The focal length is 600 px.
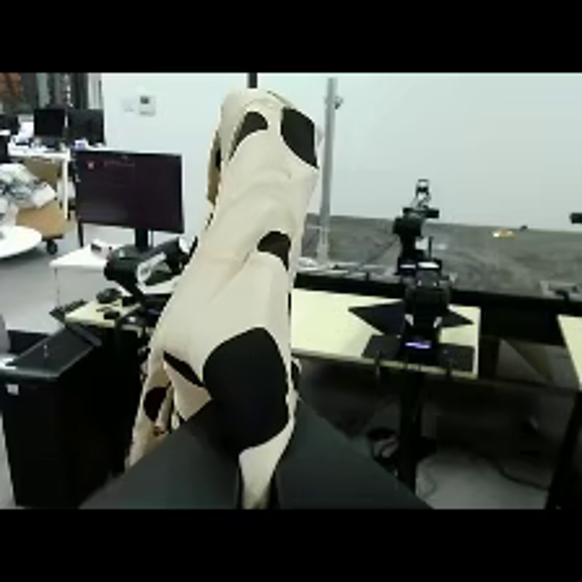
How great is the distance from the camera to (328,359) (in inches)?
70.82
